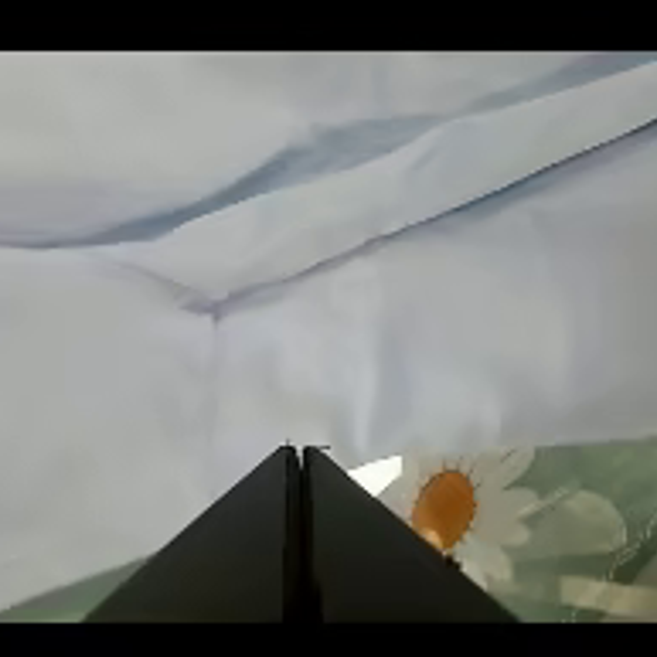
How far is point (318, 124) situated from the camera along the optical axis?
32.8 centimetres

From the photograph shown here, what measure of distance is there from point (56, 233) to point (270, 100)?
0.10m

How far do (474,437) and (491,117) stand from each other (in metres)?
0.15

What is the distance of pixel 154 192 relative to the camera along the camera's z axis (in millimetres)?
295

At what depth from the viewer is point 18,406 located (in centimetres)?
27.6

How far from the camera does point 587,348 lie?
16.84 inches

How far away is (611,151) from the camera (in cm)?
42.2

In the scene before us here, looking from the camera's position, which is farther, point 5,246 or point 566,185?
point 566,185

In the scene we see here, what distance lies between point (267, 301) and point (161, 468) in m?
0.08

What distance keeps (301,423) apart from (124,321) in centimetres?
8.7

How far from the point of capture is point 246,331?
0.32 meters

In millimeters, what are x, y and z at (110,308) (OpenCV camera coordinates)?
(-78, -7, 290)

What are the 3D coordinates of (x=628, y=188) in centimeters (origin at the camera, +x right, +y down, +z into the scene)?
(15.6, -7.3, 43.1)

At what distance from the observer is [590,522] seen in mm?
443

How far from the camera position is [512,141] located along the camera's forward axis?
385 millimetres

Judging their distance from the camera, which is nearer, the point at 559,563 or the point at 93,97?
the point at 93,97

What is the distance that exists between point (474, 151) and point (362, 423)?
13.3 centimetres

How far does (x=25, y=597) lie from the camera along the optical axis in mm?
283

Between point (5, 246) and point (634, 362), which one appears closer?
point (5, 246)

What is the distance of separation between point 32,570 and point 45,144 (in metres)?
0.15

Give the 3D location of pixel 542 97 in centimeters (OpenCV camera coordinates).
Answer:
(10.1, -11.0, 39.2)
